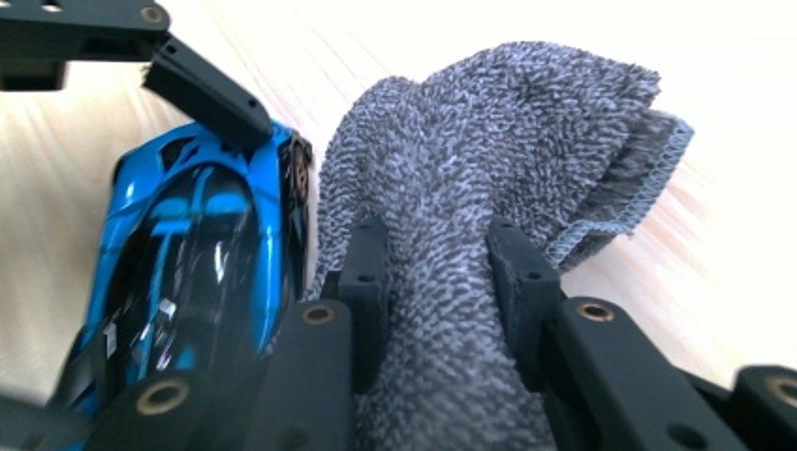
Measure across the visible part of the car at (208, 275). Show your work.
Real span ≈ 6.8 cm
Endpoints: (99, 245), (295, 299)
Span in the image = sqrt((295 - 99)^2 + (299 - 245)^2) = 203 px
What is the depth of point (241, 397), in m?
0.061
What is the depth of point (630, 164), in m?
0.101
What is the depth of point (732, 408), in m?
0.056
